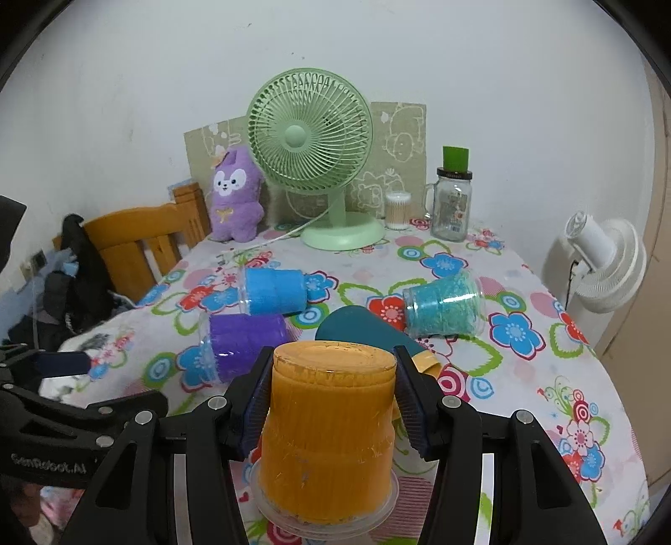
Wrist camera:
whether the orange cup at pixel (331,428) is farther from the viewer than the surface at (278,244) No
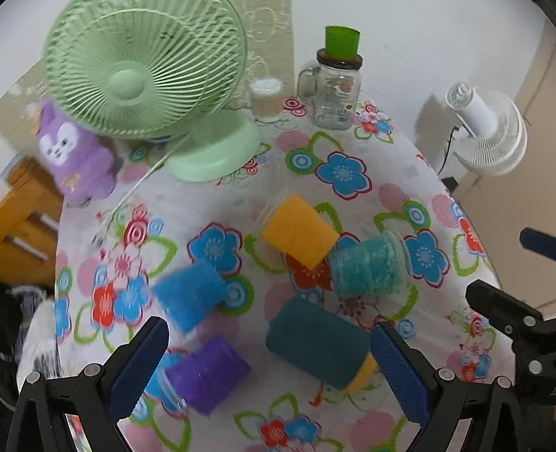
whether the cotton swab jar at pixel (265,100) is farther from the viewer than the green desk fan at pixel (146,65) Yes
